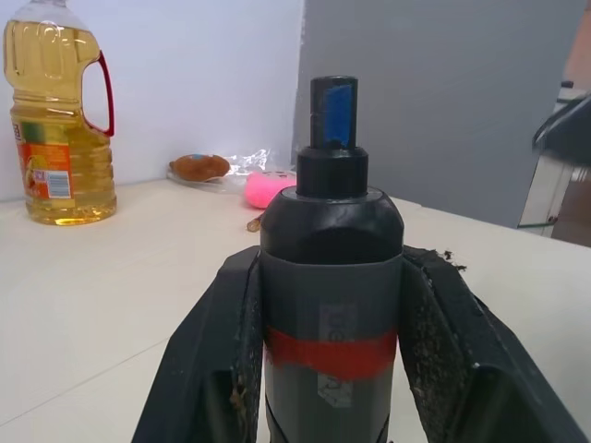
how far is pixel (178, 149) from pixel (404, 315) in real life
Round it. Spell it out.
Sixty-three centimetres.
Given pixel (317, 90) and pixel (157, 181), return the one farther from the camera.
Pixel (157, 181).
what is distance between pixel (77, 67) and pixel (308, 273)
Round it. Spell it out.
Forty-three centimetres.
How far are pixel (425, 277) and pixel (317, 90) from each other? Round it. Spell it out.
Five centimetres.
